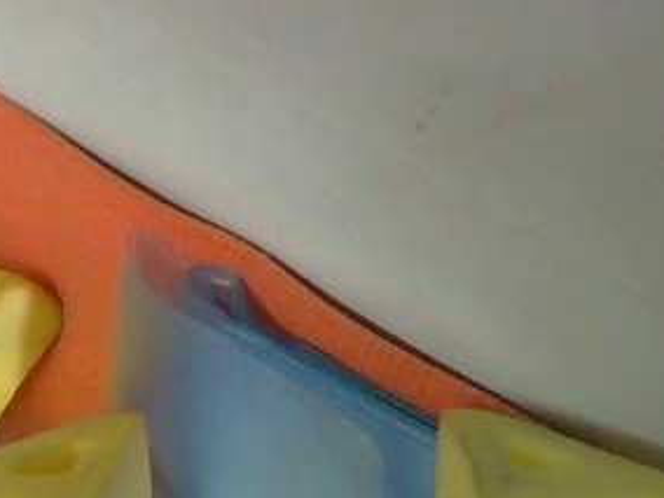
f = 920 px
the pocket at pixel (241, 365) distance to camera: 0.12 meters.
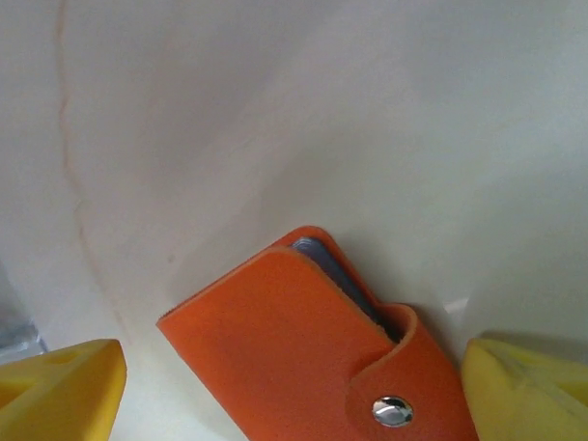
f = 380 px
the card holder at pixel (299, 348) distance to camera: 0.10 meters.
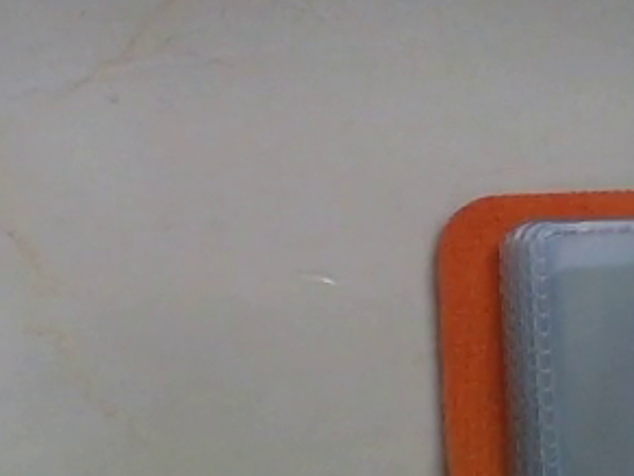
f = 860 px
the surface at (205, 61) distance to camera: 0.11 meters.
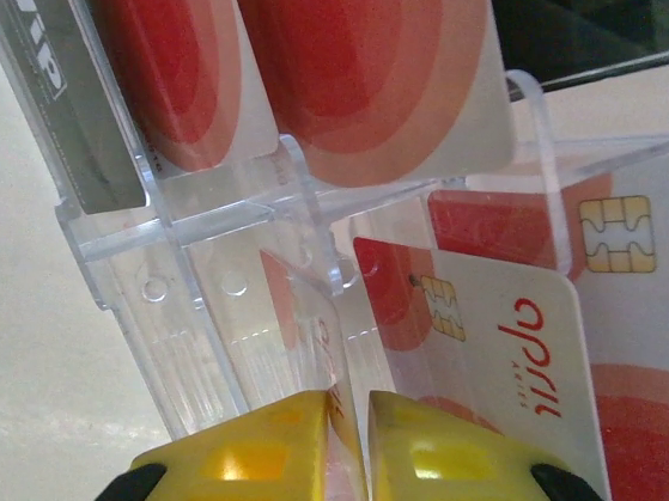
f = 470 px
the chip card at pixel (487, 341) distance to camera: 0.07 meters.
